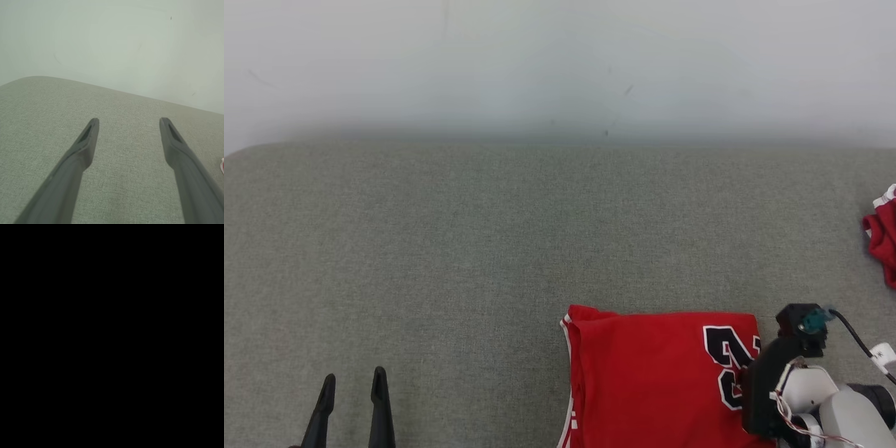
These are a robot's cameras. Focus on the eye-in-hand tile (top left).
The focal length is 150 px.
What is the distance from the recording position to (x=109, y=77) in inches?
24.84

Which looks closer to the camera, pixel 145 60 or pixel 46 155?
pixel 46 155

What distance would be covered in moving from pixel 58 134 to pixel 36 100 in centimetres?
13.5

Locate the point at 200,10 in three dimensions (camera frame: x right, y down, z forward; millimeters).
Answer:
(297, -345, 480)

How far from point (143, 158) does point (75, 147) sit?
0.177 m

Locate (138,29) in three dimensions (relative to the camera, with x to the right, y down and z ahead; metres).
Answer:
(0.097, -0.294, 0.536)

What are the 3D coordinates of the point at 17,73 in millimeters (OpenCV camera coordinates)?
(-402, -163, 682)

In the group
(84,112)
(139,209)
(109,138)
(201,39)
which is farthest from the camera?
(201,39)

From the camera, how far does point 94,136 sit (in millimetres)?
95

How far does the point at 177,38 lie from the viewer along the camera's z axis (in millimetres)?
528

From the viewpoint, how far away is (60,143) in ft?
0.814

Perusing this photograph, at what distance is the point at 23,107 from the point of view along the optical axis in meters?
0.323

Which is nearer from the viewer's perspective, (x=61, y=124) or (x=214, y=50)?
(x=61, y=124)

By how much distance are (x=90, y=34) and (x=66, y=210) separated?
1.983 feet

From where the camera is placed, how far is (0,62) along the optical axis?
0.668 m

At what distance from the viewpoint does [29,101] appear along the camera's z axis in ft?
1.137

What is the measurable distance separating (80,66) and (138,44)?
0.801 feet

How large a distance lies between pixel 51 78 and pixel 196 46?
0.522 metres

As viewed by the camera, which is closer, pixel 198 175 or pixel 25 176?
pixel 198 175

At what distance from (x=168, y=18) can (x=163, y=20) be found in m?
0.015

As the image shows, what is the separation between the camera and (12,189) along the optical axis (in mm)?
183

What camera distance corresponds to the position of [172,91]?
24.24 inches

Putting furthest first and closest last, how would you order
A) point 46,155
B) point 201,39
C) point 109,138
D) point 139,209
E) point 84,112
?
1. point 201,39
2. point 84,112
3. point 109,138
4. point 46,155
5. point 139,209
